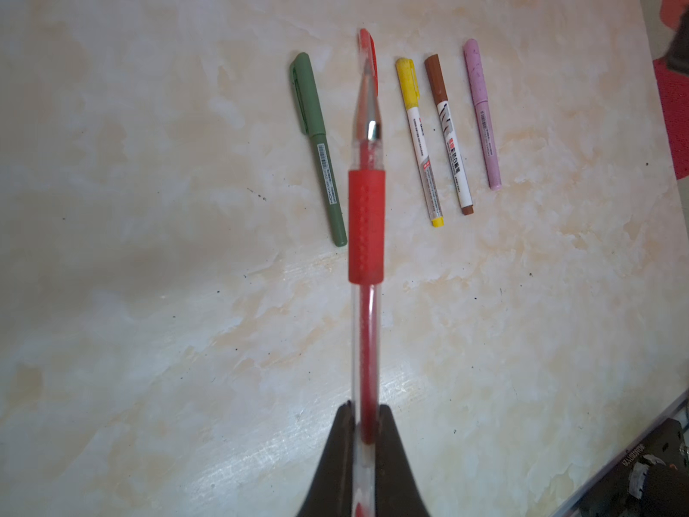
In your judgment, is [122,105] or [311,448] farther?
[311,448]

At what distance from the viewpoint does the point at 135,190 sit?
190mm

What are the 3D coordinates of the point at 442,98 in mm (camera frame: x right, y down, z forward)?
(91, -137, 257)

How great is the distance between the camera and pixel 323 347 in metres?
0.222

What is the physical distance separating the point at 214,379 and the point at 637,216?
0.523 m

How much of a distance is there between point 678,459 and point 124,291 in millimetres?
623

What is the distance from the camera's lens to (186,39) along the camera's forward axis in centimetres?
20.3

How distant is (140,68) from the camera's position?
0.637 ft

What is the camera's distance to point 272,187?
0.217m

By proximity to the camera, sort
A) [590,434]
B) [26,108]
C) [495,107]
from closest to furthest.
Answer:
[26,108]
[495,107]
[590,434]

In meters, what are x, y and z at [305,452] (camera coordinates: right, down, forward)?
(-0.027, 0.131, 0.215)

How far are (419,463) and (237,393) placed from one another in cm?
16.1

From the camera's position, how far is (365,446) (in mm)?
90

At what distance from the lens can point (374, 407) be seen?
8.9 centimetres

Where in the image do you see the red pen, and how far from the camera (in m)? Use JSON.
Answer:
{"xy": [365, 224], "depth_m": 0.077}

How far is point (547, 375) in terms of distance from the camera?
0.967 ft

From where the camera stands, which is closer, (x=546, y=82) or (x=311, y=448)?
(x=311, y=448)

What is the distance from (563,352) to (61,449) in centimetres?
41.9
